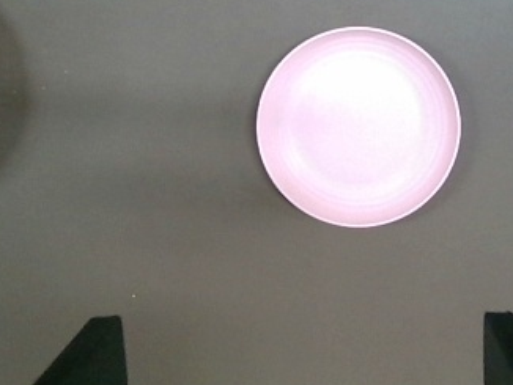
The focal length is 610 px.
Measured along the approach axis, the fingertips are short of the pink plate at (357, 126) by 44 centimetres.
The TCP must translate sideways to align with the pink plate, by 3 centimetres to the right.
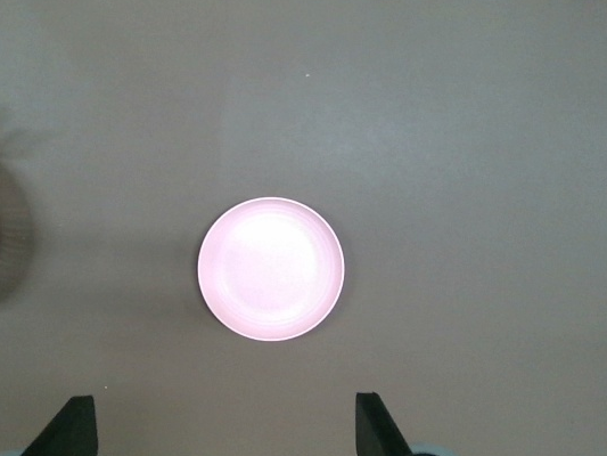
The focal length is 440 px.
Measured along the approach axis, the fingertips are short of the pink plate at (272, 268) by 45 centimetres.
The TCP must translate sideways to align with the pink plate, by 4 centimetres to the right.
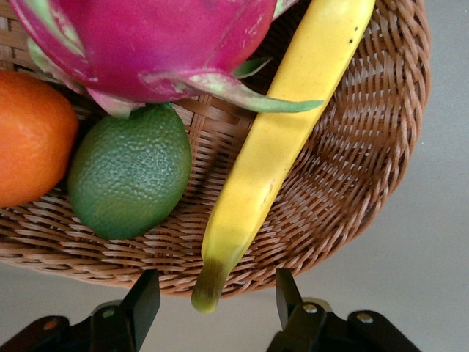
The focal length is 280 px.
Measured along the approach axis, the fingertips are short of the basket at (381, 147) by 2 centimetres.
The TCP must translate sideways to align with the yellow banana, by 4 centimetres to the right.
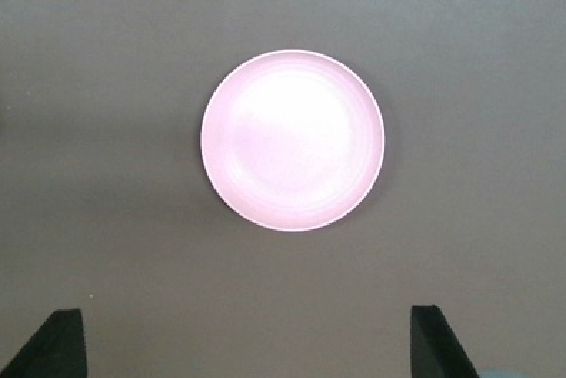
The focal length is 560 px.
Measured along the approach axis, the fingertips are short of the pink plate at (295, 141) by 45 centimetres.
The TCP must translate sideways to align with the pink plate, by 3 centimetres to the right.
